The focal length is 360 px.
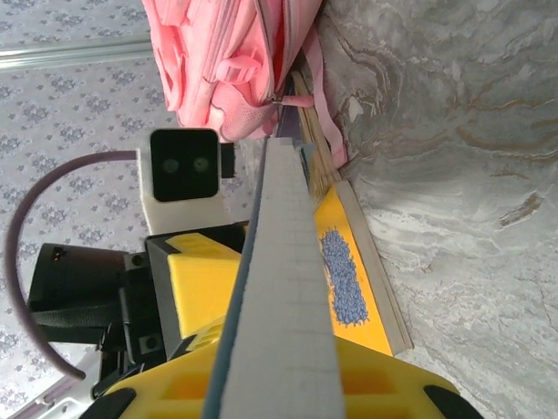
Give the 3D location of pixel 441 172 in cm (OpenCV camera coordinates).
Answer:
(8.8, -2.0, 19.3)

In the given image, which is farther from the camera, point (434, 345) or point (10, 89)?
point (10, 89)

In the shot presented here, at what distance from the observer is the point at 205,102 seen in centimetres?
40.5

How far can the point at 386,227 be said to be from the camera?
0.261 meters

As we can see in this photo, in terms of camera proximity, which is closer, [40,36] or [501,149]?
[501,149]

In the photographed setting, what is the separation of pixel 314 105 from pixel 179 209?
18.0cm

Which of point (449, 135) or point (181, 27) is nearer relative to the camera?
point (449, 135)

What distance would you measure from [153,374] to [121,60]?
90.9 centimetres

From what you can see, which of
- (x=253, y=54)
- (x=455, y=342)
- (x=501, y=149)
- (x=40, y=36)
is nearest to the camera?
(x=501, y=149)

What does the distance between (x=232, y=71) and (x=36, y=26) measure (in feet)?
2.124

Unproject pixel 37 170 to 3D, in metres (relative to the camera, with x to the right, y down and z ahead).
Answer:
(-0.519, -0.084, 0.755)

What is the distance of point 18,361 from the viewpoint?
0.699 m

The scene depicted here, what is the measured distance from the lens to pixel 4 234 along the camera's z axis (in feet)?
2.379

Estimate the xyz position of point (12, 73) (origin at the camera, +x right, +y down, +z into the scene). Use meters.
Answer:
(-0.583, -0.297, 0.768)

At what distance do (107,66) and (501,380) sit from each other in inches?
35.95

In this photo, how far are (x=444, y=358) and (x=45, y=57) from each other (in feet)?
3.052

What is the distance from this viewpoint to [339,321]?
34.8 centimetres

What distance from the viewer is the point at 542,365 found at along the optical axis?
15.6 cm

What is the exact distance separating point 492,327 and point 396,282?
8.6 cm

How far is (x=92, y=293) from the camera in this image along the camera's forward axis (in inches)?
9.16

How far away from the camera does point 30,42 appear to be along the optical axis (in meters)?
0.748

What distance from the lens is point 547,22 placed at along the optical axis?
4.97 inches

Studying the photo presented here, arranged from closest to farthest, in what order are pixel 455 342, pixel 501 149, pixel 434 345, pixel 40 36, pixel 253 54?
pixel 501 149
pixel 455 342
pixel 434 345
pixel 253 54
pixel 40 36
